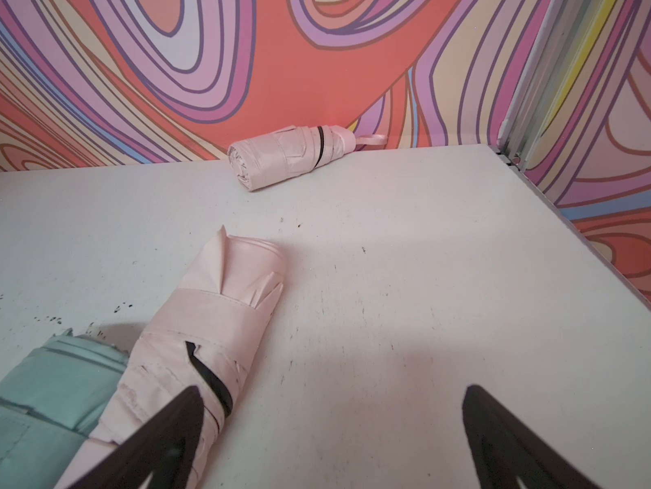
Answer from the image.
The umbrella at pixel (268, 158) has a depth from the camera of 30.5 centimetres.
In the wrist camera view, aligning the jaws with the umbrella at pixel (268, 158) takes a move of 7.7 centimetres left and 3.1 centimetres up.
